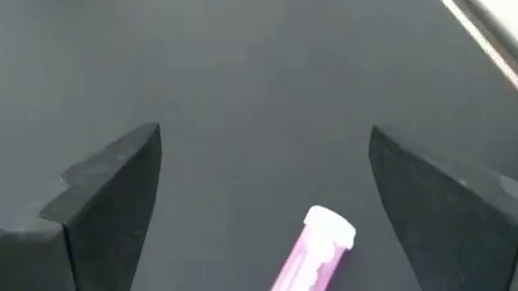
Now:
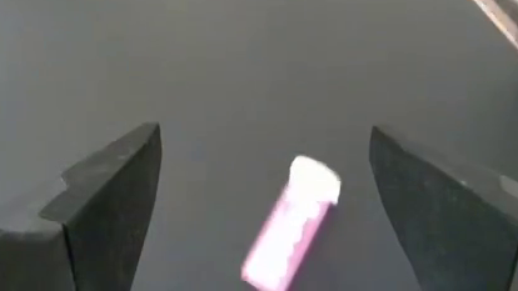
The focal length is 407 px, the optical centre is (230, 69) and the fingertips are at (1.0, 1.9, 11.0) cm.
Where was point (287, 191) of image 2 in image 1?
[304, 238]
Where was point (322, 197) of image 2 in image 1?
[337, 241]
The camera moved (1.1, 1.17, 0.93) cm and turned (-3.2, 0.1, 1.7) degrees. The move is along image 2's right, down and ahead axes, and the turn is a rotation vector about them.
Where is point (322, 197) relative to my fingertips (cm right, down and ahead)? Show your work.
In image 1: (337, 241)
Lens distortion: small
With the camera's turn undone = (337, 241) rotated by (3.2, -0.1, -1.7) degrees = (339, 212)
Shift in x = 339 - 322 = 17 px
Pixels from centre = 339 - 230 = 109 px
Depth = (focal length × move right - pixels from centre × move ahead) / shift = (407 × 1.1 - 109 × 0.93) / 17 = (447.7 - 101.37) / 17 = 346.33 / 17 = 20.4 cm
Right of the camera = (x - centre x) × depth / focal length = (322 - 230) × 20.4 / 407 = 4.6 cm
Down from the camera = (y - centre y) × depth / focal length = (197 - 69) × 20.4 / 407 = 6.4 cm
Offset = (right, down, depth) - fingertips = (4.6, 6.4, 20.4) - (1.0, 1.9, 11.0) = (3.6, 4.5, 9.4) cm
Between the fingers? no
